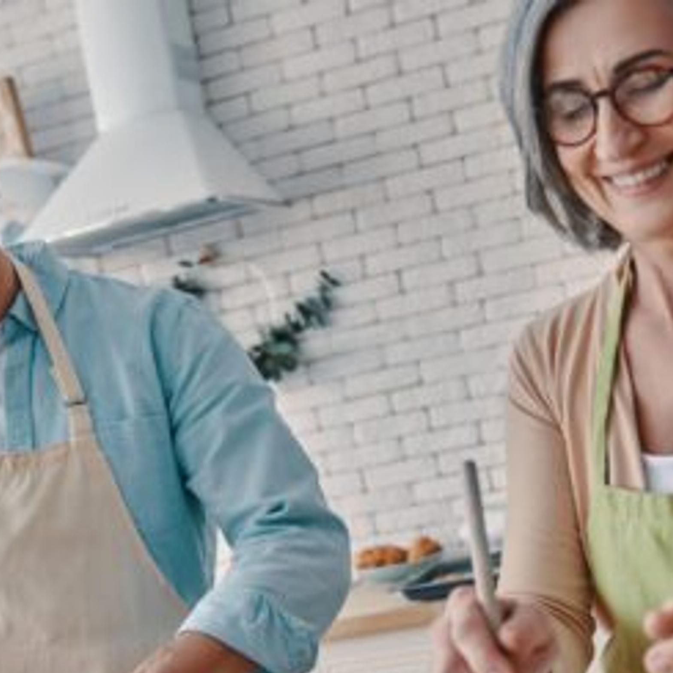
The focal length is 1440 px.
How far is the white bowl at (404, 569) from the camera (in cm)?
350.4
